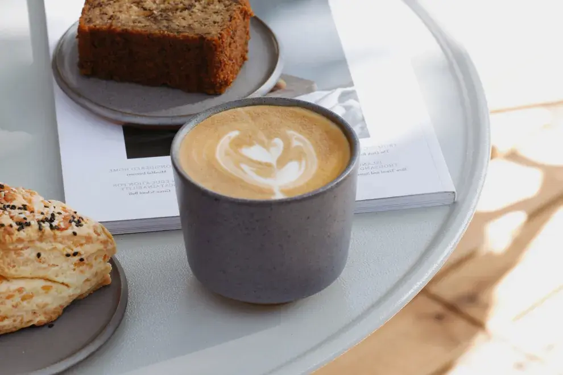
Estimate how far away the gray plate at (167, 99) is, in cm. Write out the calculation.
Edge pixels: (53, 75), (282, 68)
Physical size ≈ 13.1 cm
Size in the image = √((282 - 53)² + (75 - 68)²) = 229 px
Focal length ≈ 1600 px
Distance = focal length · physical size / size in the image = 1600 · 13.1 / 229 = 91.5 cm
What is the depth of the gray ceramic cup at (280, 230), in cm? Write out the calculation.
Edge pixels: (264, 96), (264, 303)
Physical size ≈ 9.7 cm
Size in the image = 303 - 96 = 207 px
Distance = focal length · physical size / size in the image = 1600 · 9.7 / 207 = 75.0 cm
